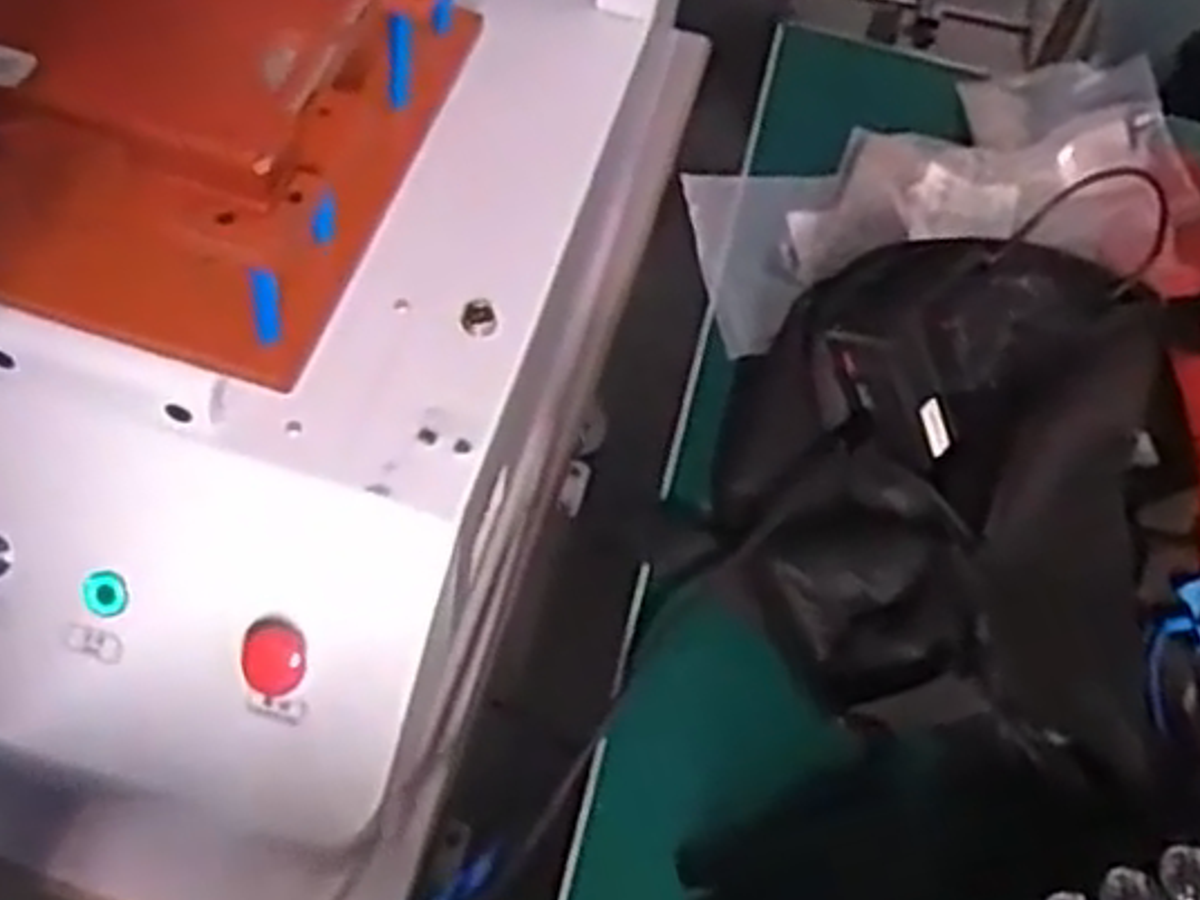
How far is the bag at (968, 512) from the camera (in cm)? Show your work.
Opposite edges: (1032, 243), (1035, 761)
True size ~ 22.6 cm
Size in pixels = sqrt((1035 - 1032)**2 + (761 - 243)**2) = 518 px
Focal length ~ 1420 px
Distance from the camera = focal length * true size / size in pixels = 1420 * 22.6 / 518 = 62.0 cm
